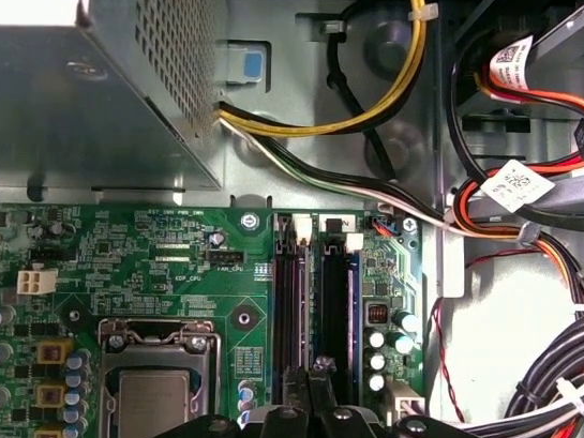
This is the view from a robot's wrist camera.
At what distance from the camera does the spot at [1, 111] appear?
3.4 inches.

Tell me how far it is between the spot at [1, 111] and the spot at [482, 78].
6.1 inches.

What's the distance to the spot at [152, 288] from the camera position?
7.4 inches.

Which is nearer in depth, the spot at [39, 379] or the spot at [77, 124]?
The spot at [77, 124].

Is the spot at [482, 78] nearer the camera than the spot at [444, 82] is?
Yes.

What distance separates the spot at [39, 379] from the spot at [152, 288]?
2.5 inches.

